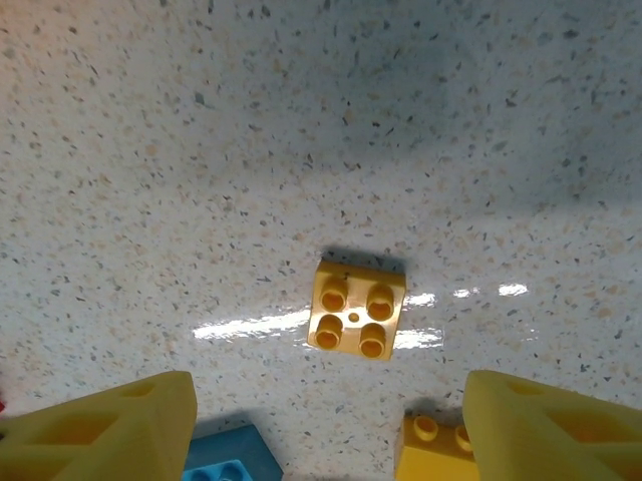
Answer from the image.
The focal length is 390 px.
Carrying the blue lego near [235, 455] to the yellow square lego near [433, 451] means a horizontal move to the right in the frame.
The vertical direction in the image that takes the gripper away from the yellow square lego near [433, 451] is up.
